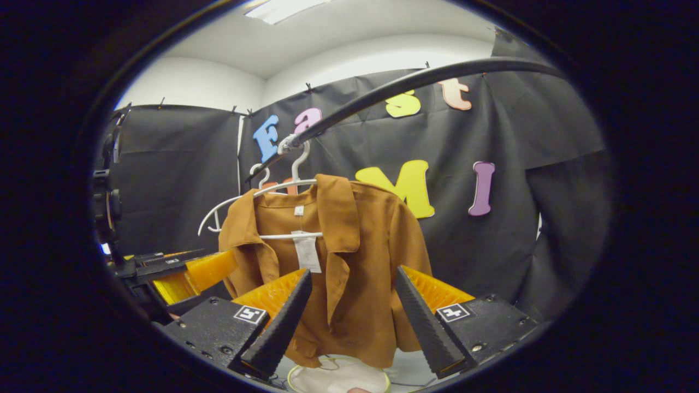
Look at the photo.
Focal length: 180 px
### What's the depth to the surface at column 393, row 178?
approx. 82.6 cm

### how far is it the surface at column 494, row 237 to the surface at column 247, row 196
approx. 104.0 cm

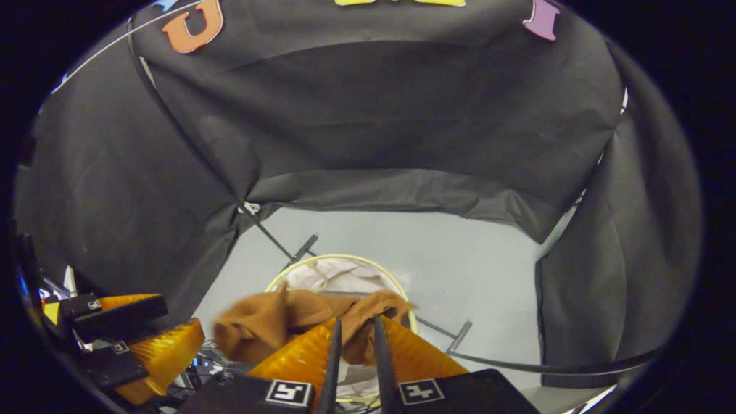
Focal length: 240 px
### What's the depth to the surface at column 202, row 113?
approx. 67.1 cm

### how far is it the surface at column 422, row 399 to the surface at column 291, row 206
approx. 121.5 cm

